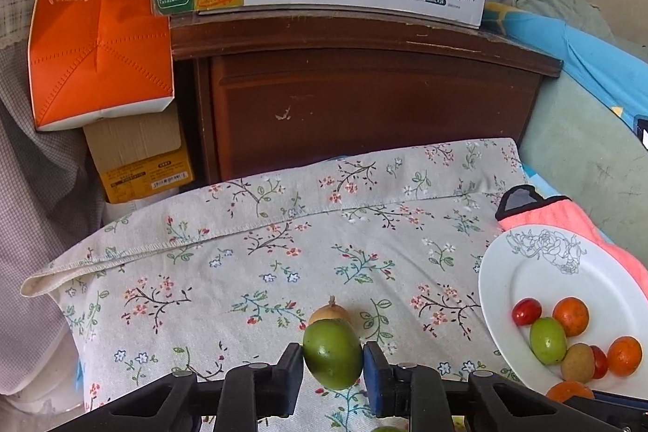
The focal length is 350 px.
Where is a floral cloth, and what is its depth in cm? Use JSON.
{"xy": [204, 282], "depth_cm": 25.2}
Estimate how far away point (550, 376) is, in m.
0.202
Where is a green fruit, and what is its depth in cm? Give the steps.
Location: (334, 358)
Edge pixels: (325, 319), (340, 389)
Apparent size = √((340 − 325)² + (389 − 319)²) = 72 px
Physical size ≈ 3.2 cm
Distance from the camera = focal length × physical size ÷ apparent size = 350 × 3.2 ÷ 72 = 15.6 cm
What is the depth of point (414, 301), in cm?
25.4
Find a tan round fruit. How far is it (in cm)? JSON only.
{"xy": [577, 366], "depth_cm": 19.1}
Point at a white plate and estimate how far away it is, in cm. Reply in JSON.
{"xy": [544, 263], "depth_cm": 28.2}
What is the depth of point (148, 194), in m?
0.426
